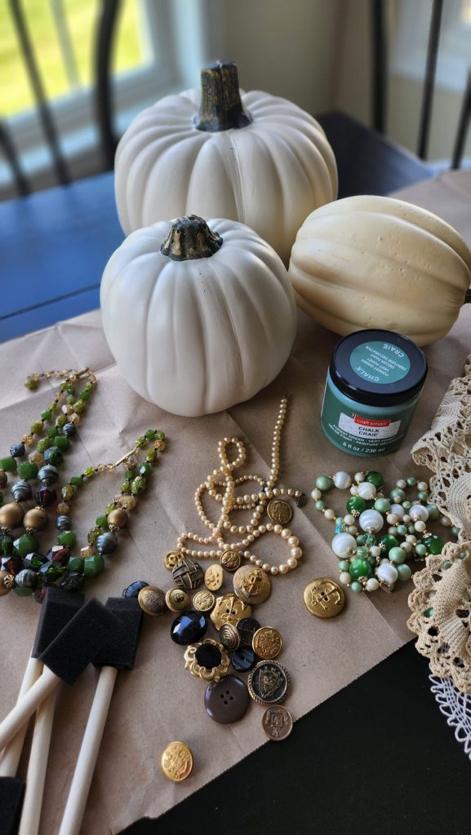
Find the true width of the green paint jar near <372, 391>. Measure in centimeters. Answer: 6.7 cm
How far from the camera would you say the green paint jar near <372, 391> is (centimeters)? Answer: 59.4 cm
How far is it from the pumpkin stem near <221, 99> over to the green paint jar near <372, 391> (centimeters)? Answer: 28.5 cm
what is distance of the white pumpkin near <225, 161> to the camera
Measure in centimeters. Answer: 68.5 cm
